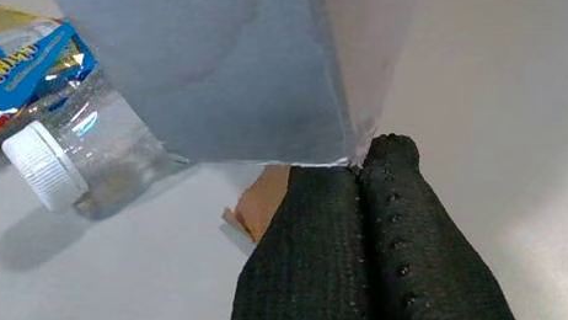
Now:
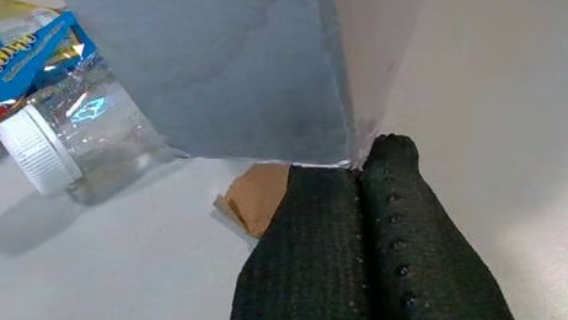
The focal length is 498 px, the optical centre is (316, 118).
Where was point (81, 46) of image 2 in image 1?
[81, 55]
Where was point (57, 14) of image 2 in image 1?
[57, 24]
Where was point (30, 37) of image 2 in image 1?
[31, 47]
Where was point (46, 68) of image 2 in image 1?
[47, 77]
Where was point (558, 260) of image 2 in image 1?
[545, 261]
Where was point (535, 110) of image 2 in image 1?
[524, 115]
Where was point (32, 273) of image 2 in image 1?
[36, 279]
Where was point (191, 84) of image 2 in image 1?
moved
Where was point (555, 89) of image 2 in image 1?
[543, 94]
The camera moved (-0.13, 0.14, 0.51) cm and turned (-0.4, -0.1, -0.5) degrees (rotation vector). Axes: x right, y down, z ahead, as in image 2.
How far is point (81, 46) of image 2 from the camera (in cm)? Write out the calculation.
Match in image 1: (81, 55)
Lens distortion: small
Without the rotation = (81, 55) rotated by (0.4, 0.1, 0.5) degrees = (82, 49)
Disparity in y = 49 − 46 = 3 px, too small to triangulate
Depth ≈ 24.4 cm
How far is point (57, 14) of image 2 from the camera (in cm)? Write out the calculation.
Match in image 1: (57, 24)
Lens distortion: small
Without the rotation = (57, 24) rotated by (0.4, 0.1, 0.5) degrees = (59, 18)
Disparity in y = 18 − 14 = 4 px, too small to triangulate
Depth ≈ 25.6 cm
